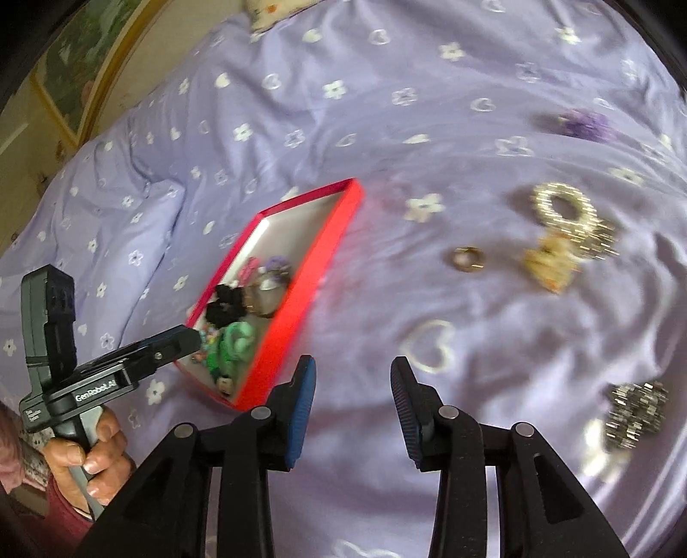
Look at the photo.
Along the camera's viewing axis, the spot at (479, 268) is 18.3 centimeters out.
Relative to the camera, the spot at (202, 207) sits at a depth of 61.7 centimeters.
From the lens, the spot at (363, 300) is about 22.0 centimeters away.
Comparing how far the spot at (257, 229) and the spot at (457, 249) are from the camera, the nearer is the spot at (457, 249).
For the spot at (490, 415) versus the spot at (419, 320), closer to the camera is the spot at (490, 415).
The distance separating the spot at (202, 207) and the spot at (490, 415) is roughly 75.5 centimeters.
